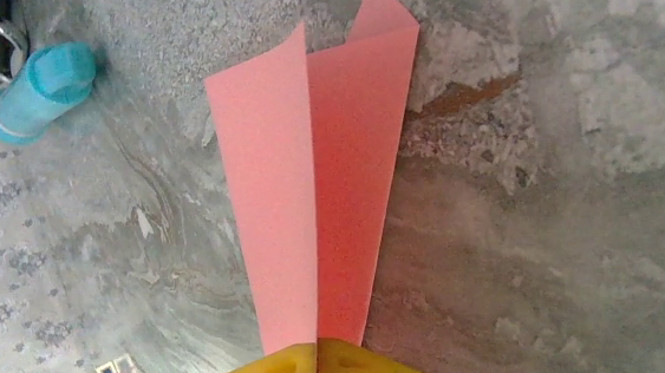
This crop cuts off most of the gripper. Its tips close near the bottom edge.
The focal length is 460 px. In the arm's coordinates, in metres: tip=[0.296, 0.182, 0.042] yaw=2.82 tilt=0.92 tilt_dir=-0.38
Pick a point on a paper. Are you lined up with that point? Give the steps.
Paper: at (308, 125)
Spot straight below the gripper: (407, 312)
Gap right in the image ≈ -0.031 m
Gap up in the image ≈ 0.039 m
Image right, in the arm's axes = (cos(yaw), sin(yaw)) = (cos(2.82), sin(2.82)) = (-0.949, 0.316)
Image up, in the arm's axes = (-sin(yaw), cos(yaw)) = (-0.316, -0.949)
Move = gap right × image right + gap up × image up = -0.031 × (-0.949, 0.316) + 0.039 × (-0.316, -0.949) = (0.017, -0.047) m
New position = tip + move = (0.296, 0.182) + (0.017, -0.047) = (0.313, 0.135) m
Length of the move = √(0.017² + (-0.047)²) = 0.050 m
Lined up (within 0.02 m)? 0.050 ≥ 0.02, so no
